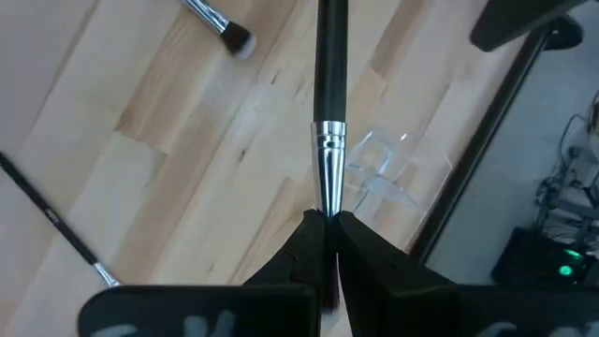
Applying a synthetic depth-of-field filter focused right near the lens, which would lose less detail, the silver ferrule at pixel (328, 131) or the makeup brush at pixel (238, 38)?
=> the silver ferrule
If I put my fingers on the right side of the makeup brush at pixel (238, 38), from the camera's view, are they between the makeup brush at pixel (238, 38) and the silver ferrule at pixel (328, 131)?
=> yes
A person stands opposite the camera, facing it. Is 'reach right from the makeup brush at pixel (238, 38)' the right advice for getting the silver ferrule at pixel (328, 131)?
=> no
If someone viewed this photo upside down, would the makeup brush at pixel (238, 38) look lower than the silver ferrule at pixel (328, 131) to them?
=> yes
